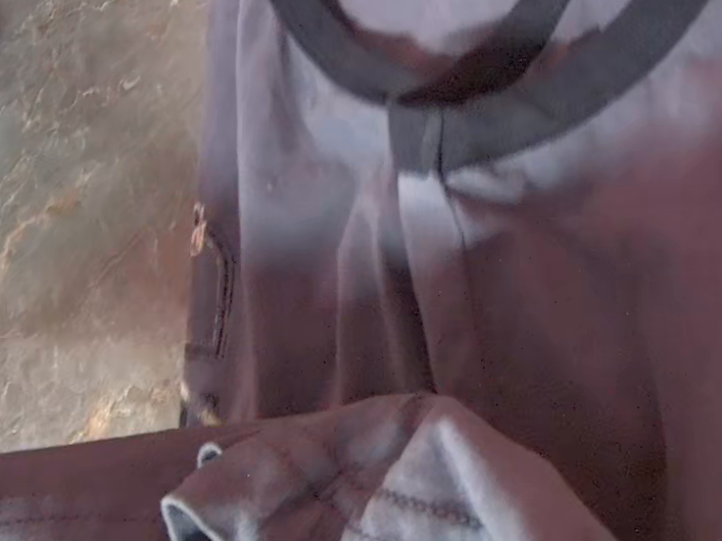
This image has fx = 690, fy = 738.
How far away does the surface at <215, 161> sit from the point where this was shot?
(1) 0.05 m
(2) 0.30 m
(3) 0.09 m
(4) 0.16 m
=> 2
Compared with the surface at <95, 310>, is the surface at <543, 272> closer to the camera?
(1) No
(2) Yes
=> 2
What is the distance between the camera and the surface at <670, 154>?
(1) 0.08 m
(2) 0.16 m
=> 2
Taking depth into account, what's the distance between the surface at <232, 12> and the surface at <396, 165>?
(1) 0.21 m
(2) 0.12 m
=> 2
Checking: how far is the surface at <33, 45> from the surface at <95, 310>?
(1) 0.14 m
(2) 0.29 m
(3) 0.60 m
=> 1
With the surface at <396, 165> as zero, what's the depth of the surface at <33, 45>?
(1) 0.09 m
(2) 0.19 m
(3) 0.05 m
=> 2
